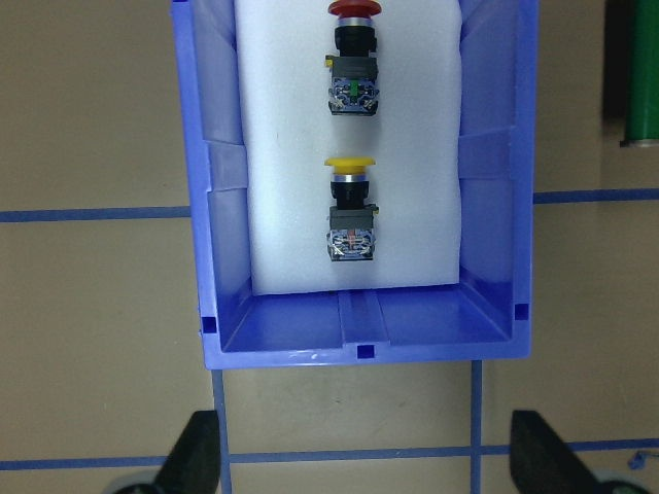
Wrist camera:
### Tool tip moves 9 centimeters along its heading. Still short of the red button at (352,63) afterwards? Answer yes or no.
Yes.

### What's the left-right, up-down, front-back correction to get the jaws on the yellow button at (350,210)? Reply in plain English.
0.0 centimeters left, 6.4 centimeters up and 20.6 centimeters forward, relative to the hand.

